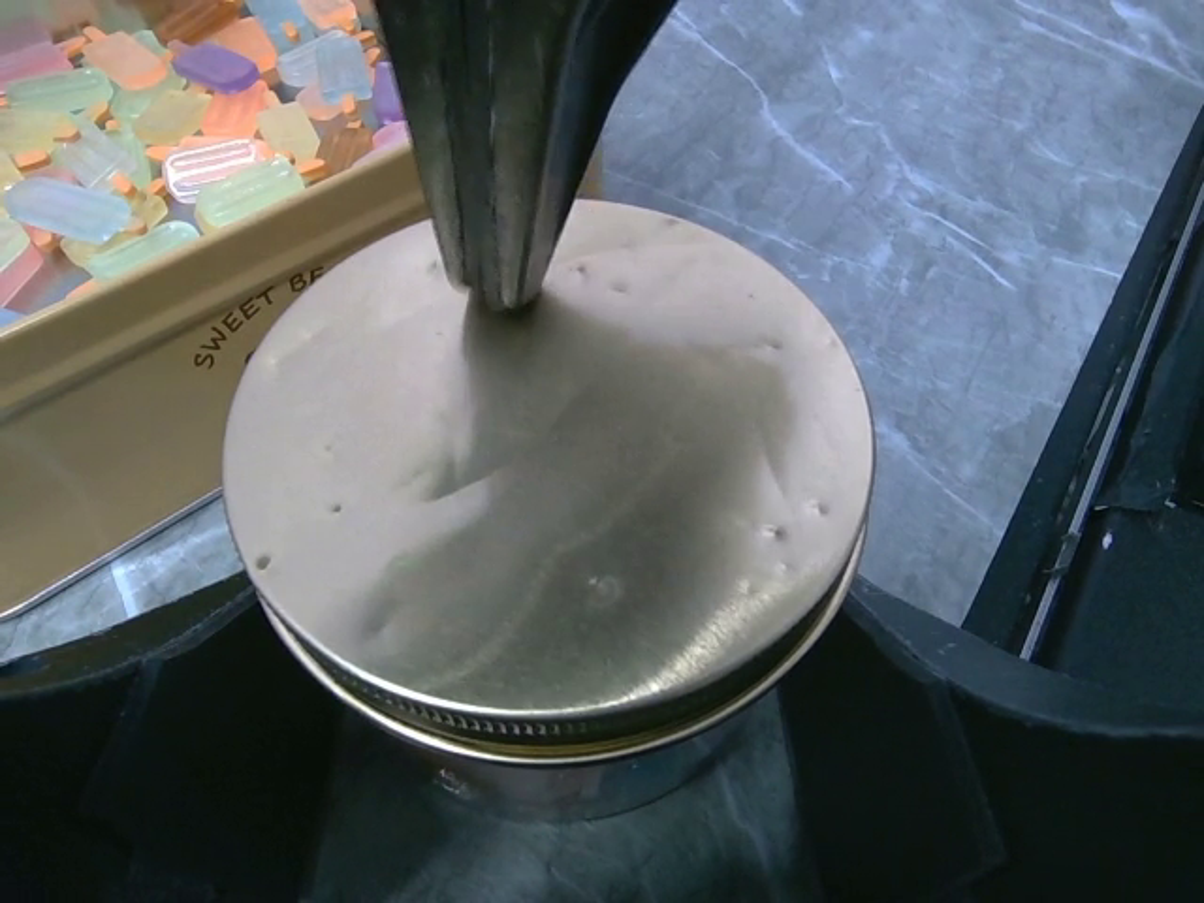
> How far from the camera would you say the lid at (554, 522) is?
Approx. 8.2 cm.
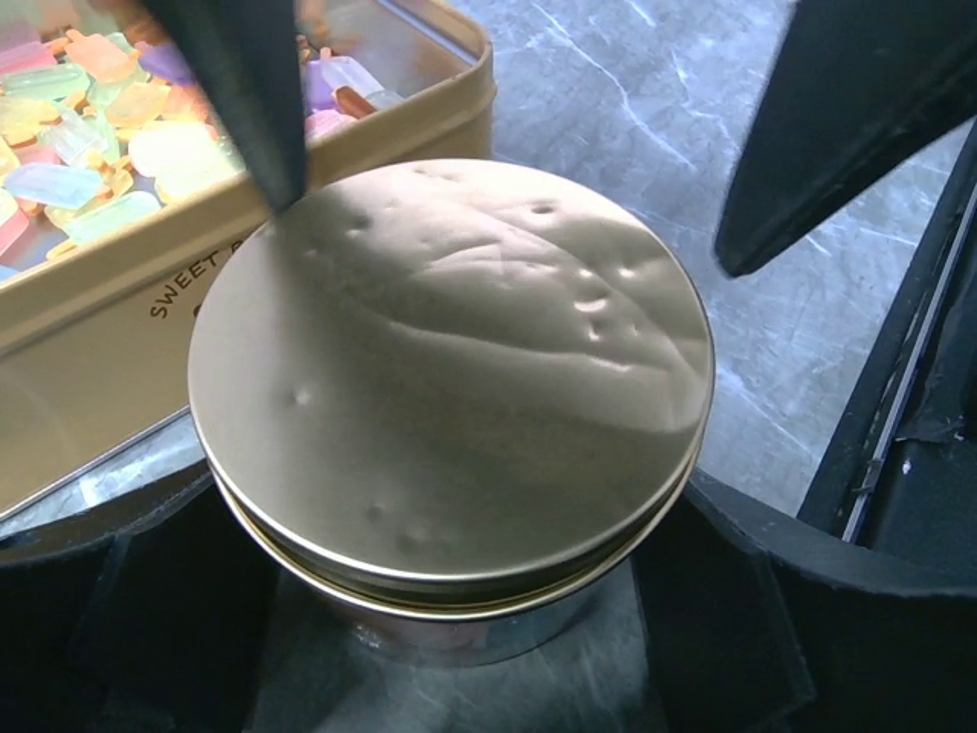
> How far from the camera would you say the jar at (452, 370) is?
Approx. 8.7 cm.
